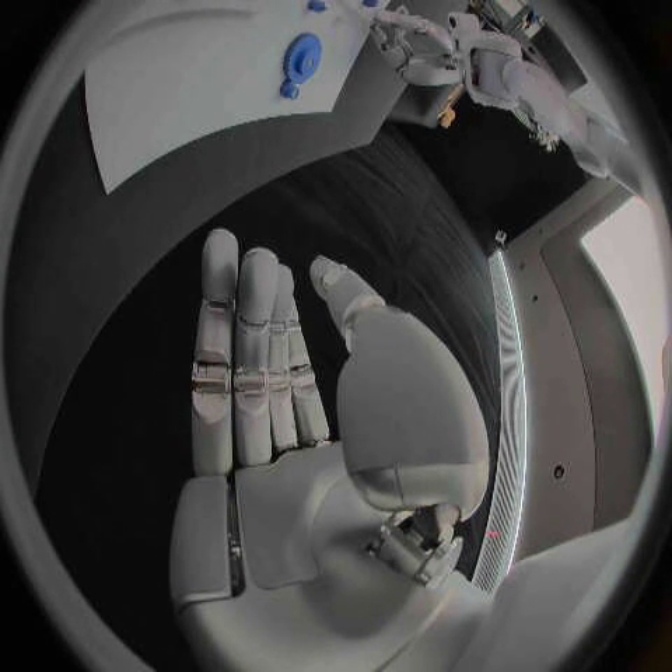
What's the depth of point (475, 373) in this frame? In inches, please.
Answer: 46.5 inches
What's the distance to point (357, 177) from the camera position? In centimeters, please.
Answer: 100.1 centimeters
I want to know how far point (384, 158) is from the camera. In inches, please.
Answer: 48.5 inches
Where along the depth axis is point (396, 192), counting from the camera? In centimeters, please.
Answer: 117.4 centimeters
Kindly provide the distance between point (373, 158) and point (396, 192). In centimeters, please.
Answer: 27.6 centimeters
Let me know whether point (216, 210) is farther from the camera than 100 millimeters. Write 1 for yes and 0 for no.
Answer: 1
